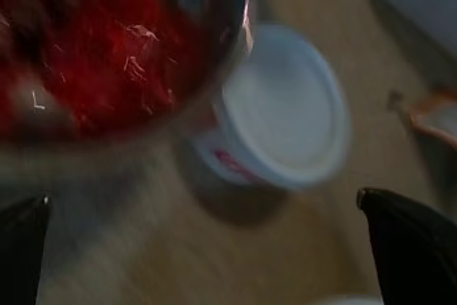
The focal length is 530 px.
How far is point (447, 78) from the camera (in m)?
0.362
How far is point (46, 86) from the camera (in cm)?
18.3
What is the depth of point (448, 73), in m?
0.364
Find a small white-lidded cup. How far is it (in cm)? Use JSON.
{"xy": [281, 132], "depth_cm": 21.8}
